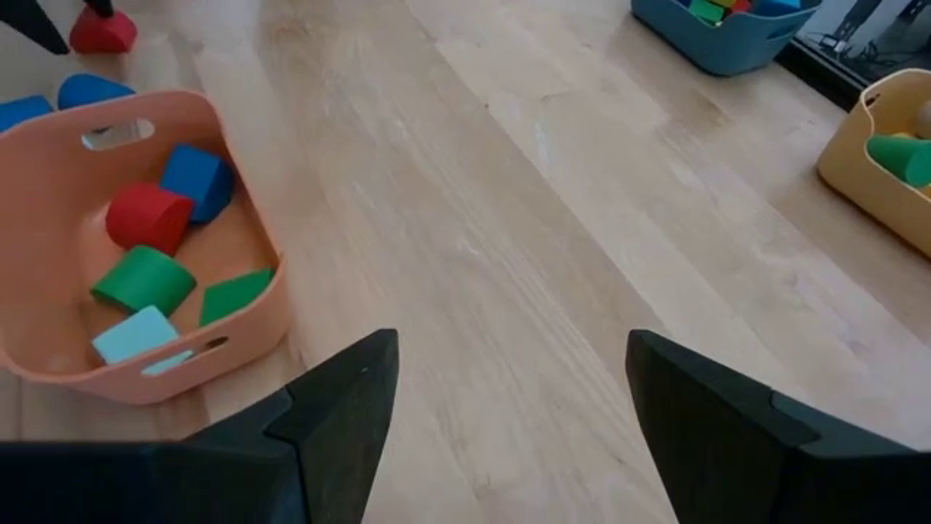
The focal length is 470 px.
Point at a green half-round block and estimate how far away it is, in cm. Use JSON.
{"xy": [147, 281], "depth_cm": 23.1}
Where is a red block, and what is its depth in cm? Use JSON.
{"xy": [150, 211], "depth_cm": 24.2}
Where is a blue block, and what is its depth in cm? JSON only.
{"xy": [198, 176], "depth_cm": 26.3}
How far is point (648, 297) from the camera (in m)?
0.28
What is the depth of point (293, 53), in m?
0.38
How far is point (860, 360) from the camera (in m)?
0.27
